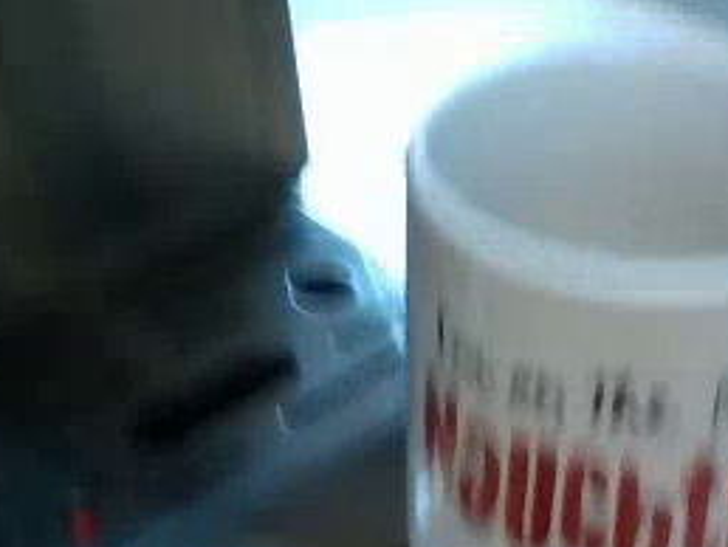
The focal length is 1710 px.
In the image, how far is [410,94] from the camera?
72.3cm

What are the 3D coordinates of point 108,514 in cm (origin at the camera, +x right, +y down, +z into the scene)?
(-6.2, 5.8, 41.5)

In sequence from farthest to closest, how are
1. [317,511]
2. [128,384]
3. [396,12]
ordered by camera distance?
[396,12]
[128,384]
[317,511]

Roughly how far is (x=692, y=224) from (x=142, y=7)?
0.204 metres

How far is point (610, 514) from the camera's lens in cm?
29.0

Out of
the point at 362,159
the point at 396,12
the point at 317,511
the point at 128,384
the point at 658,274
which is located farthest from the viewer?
the point at 396,12

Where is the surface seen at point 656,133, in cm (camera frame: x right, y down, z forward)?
(5.7, -2.7, 33.2)

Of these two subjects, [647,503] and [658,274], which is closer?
[658,274]

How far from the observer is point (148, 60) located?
49.3 cm

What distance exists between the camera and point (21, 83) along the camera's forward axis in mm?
464

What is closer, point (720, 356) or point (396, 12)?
point (720, 356)

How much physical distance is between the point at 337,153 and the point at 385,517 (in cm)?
26.1

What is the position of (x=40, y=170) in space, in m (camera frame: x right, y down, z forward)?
(-0.088, -0.028, 0.481)

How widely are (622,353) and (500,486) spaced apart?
0.134 feet

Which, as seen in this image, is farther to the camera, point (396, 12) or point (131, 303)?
point (396, 12)

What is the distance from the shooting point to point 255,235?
0.520 meters

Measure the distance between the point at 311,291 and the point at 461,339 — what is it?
210 millimetres

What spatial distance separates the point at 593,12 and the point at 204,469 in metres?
0.430

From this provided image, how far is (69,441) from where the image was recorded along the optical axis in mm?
438

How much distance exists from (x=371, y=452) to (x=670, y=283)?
0.186 meters

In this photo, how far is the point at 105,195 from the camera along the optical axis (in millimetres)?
502

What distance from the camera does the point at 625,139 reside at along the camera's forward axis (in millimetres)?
333

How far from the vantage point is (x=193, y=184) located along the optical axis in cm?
52.6
